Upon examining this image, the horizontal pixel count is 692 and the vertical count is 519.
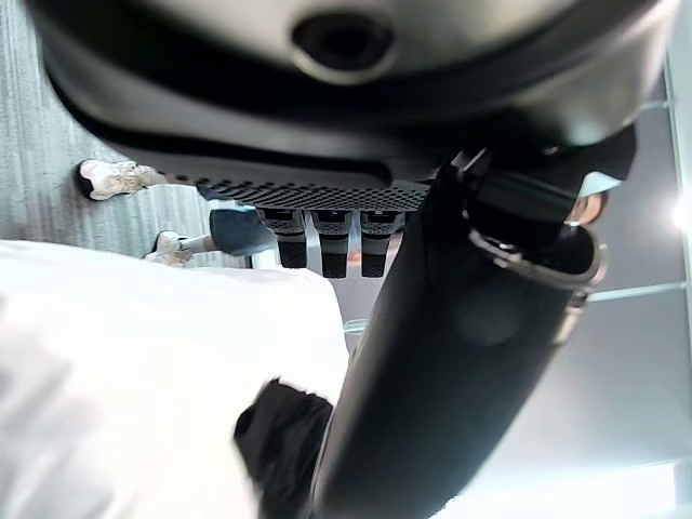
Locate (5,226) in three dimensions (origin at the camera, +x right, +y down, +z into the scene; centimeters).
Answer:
(-74.2, -9.4, 67.4)

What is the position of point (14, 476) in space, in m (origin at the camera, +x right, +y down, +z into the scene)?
(-0.202, 0.119, 0.184)

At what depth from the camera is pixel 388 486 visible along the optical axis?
0.298ft

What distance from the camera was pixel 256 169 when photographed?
2.56 inches

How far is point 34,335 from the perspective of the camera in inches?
8.08

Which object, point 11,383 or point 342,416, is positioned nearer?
point 342,416

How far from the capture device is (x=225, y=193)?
9.0cm

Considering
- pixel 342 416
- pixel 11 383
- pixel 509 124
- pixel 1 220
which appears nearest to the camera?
pixel 509 124

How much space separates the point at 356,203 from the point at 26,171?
100.5 cm

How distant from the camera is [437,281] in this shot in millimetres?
68

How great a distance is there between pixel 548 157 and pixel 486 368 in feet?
0.14

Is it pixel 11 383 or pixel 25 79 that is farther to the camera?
pixel 25 79

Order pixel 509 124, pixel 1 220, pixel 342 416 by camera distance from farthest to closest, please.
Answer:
pixel 1 220
pixel 342 416
pixel 509 124

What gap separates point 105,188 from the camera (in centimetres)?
91.4

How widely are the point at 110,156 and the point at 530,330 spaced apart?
1291mm

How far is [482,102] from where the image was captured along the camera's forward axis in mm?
50

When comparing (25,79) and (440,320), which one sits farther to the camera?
(25,79)

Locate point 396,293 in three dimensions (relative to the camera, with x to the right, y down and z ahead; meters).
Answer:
(0.008, 0.005, 0.077)

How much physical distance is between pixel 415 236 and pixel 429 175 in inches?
0.53

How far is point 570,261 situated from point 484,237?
0.02 meters

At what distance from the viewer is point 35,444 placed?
192mm

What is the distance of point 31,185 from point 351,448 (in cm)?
102.9

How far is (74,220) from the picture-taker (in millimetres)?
846
